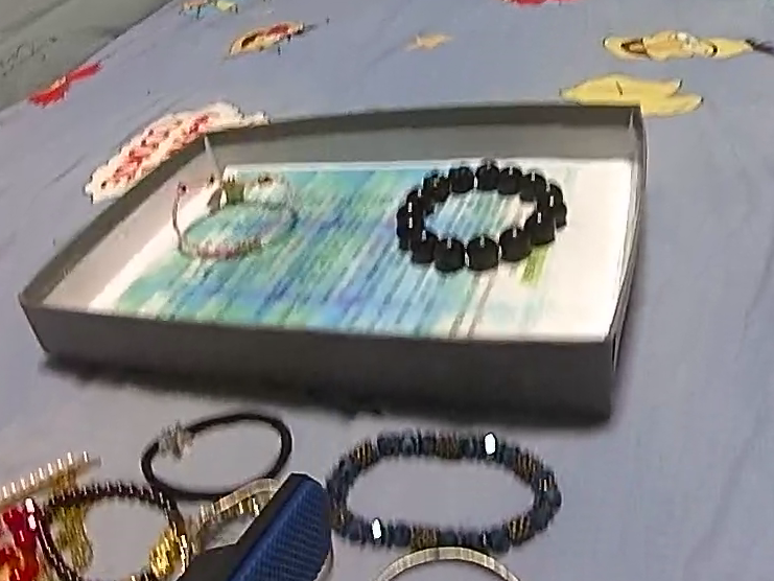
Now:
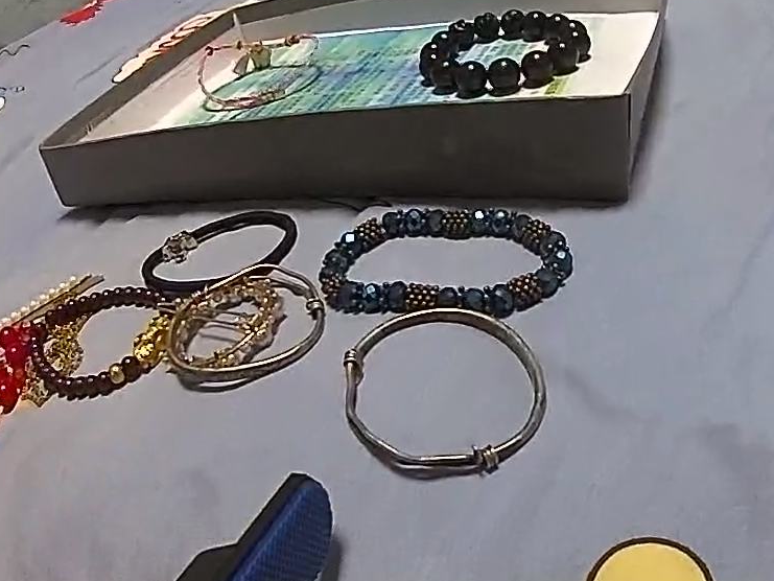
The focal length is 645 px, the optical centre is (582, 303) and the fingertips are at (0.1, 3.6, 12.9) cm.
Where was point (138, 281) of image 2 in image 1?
[138, 476]
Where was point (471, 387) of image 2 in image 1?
out of view
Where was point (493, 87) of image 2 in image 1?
[472, 262]
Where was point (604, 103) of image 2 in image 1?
[589, 346]
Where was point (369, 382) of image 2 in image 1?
out of view
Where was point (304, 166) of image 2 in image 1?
[294, 366]
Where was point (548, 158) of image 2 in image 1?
[536, 386]
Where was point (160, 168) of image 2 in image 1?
[146, 344]
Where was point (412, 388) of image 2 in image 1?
out of view
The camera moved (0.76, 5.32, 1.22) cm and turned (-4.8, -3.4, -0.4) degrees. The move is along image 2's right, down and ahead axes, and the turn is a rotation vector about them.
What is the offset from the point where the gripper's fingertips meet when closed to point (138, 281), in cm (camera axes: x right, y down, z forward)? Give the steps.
Same point in image 1: (138, 476)
Lens distortion: too large to triangulate
Depth by eye: about 19.4 cm
Right of the camera: about -16.2 cm
Down from the camera: about -0.8 cm
From the fingertips = (right, down, depth) - fingertips = (-16.2, -0.8, 19.4) - (0.1, 3.6, 12.9) = (-16.3, -4.4, 6.5) cm
Would closing now pinch that exact spot? no
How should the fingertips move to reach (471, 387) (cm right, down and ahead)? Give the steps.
Same point in image 1: out of view, so can't triangulate
Depth by eye: about 14.7 cm
Right of the camera = (x - centre x) * depth / focal length = (471 - 582) * 14.7 / 645 = -2.5 cm
Down from the camera = (y - centre y) * depth / focal length = (387 - 303) * 14.7 / 645 = 1.9 cm
From the fingertips = (right, down, depth) - fingertips = (-2.5, 1.9, 14.7) - (0.1, 3.6, 12.9) = (-2.6, -1.7, 1.8) cm
Would closing now pinch that exact spot? no
